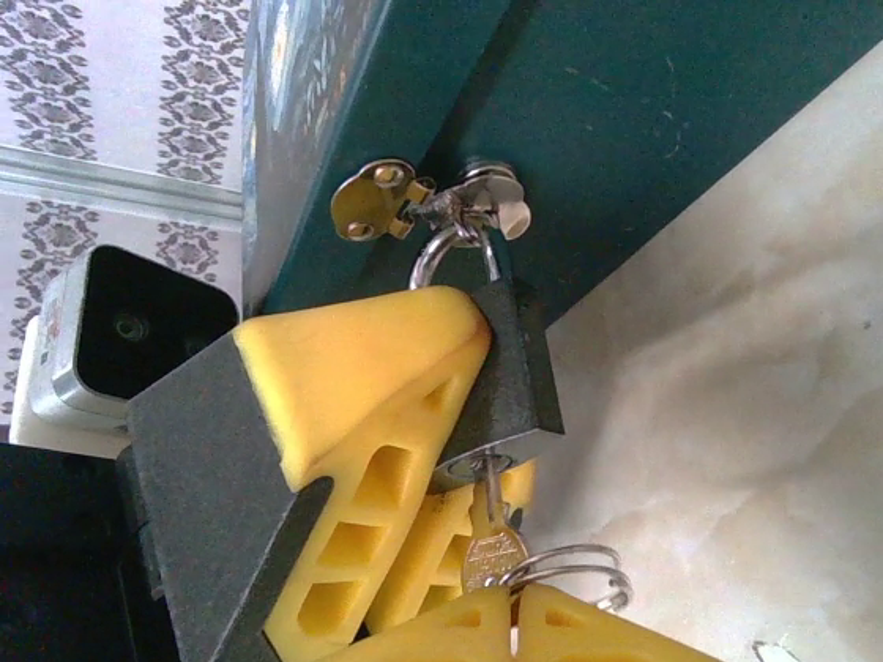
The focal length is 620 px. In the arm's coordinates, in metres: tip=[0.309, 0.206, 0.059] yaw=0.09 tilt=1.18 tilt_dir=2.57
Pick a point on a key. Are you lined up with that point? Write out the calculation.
Key: pixel (492, 546)
Going straight down, the gripper lands at: (733, 590)
Offset right in the picture ≈ -0.006 m
Offset up in the picture ≈ 0.011 m
Picture right, in the arm's axes = (cos(yaw), sin(yaw)) = (cos(0.09), sin(0.09)) = (0.996, 0.090)
Picture up, in the arm's axes = (-sin(yaw), cos(yaw)) = (-0.090, 0.996)
Move = offset right × picture right + offset up × picture up = -0.006 × (0.996, 0.090) + 0.011 × (-0.090, 0.996) = (-0.007, 0.010) m
Goal = tip + move = (0.309, 0.206) + (-0.007, 0.010) = (0.302, 0.216) m
Length of the move = √((-0.007)² + 0.010²) = 0.012 m
Lined up (within 0.02 m)? 0.012 < 0.02, so yes
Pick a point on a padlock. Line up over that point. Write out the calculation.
Padlock: pixel (521, 371)
Going straight down, the gripper lands at: (733, 590)
Offset right in the picture ≈ 0.002 m
Offset up in the picture ≈ 0.038 m
Picture right, in the arm's axes = (cos(yaw), sin(yaw)) = (cos(0.09), sin(0.09)) = (0.996, 0.090)
Picture up, in the arm's axes = (-sin(yaw), cos(yaw)) = (-0.090, 0.996)
Move = offset right × picture right + offset up × picture up = 0.002 × (0.996, 0.090) + 0.038 × (-0.090, 0.996) = (-0.001, 0.038) m
Goal = tip + move = (0.309, 0.206) + (-0.001, 0.038) = (0.308, 0.244) m
Length of the move = √((-0.001)² + 0.038²) = 0.038 m
Lined up before moving (within 0.02 m)? 0.038 ≥ 0.02, so no
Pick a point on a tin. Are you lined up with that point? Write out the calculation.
Tin: pixel (694, 109)
Going straight down, the gripper lands at: (733, 590)
Offset right in the picture ≈ 0.016 m (measured parallel to the ground, though from here the point appears left of the landing spot)
Offset up in the picture ≈ 0.083 m
Picture right, in the arm's axes = (cos(yaw), sin(yaw)) = (cos(0.09), sin(0.09)) = (0.996, 0.090)
Picture up, in the arm's axes = (-sin(yaw), cos(yaw)) = (-0.090, 0.996)
Move = offset right × picture right + offset up × picture up = 0.016 × (0.996, 0.090) + 0.083 × (-0.090, 0.996) = (0.008, 0.084) m
Goal = tip + move = (0.309, 0.206) + (0.008, 0.084) = (0.317, 0.290) m
Length of the move = √(0.008² + 0.084²) = 0.084 m
Lined up (within 0.02 m)? 0.084 ≥ 0.02, so no
